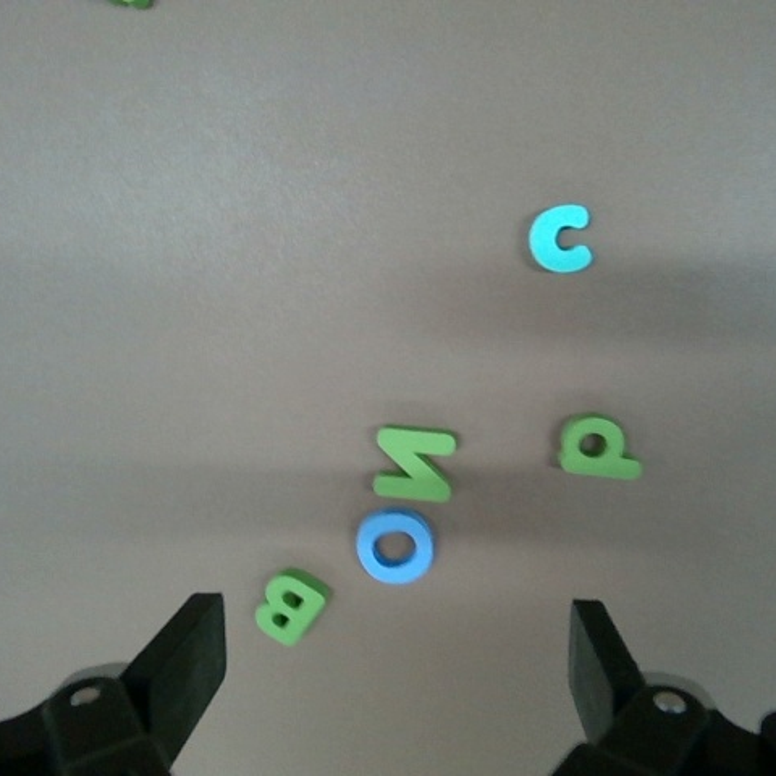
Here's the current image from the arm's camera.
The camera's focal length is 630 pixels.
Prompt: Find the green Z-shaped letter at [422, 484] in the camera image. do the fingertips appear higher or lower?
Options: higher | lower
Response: lower

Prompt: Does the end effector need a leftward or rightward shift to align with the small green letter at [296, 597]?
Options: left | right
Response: left

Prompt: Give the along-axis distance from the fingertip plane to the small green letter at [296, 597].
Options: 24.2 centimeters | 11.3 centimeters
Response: 11.3 centimeters

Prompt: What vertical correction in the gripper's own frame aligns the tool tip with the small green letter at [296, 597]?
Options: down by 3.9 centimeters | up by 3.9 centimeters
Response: down by 3.9 centimeters

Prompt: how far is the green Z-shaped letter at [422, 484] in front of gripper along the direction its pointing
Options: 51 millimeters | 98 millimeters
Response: 98 millimeters

